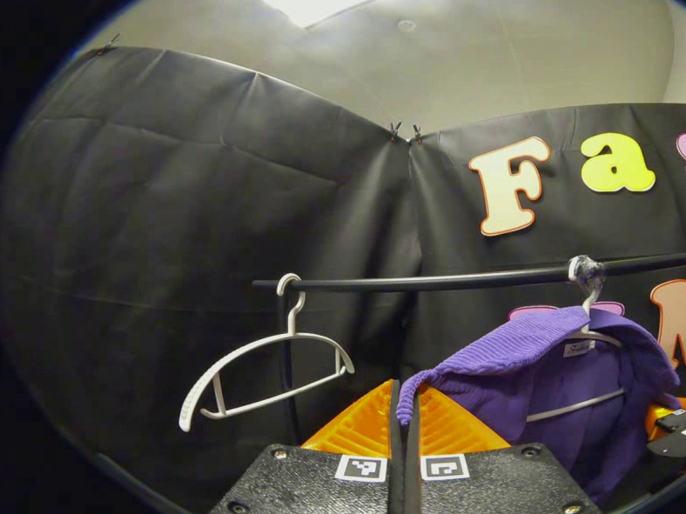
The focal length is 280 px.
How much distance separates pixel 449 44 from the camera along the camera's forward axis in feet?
3.340

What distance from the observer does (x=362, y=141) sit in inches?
32.80

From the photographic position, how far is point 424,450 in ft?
0.243

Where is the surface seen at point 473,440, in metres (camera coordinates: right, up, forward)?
(0.042, -0.077, 0.072)

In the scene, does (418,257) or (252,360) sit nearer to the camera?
(252,360)

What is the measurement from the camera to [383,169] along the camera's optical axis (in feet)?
2.872

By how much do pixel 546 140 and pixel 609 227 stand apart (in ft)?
1.195

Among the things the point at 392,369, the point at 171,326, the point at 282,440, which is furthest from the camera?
the point at 392,369

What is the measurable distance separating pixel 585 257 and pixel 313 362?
59.0 cm

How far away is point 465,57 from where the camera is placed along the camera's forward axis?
1035mm

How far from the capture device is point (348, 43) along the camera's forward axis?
1218mm

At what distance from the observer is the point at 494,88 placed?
1025 millimetres

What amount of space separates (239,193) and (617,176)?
36.73 inches

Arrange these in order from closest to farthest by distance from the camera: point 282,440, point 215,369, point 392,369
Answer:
point 215,369
point 282,440
point 392,369

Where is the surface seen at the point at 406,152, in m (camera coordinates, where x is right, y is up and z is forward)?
(0.226, 0.454, 0.973)

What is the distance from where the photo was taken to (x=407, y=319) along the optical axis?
0.850m

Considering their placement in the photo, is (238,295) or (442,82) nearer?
(238,295)

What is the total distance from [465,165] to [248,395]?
0.972 metres

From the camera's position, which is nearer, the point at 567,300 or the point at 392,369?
the point at 567,300

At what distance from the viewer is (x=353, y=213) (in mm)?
776

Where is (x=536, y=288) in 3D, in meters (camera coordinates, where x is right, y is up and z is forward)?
(0.485, -0.097, 0.578)

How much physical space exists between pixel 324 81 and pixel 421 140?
0.889 m

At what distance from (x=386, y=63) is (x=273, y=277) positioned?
153.0cm
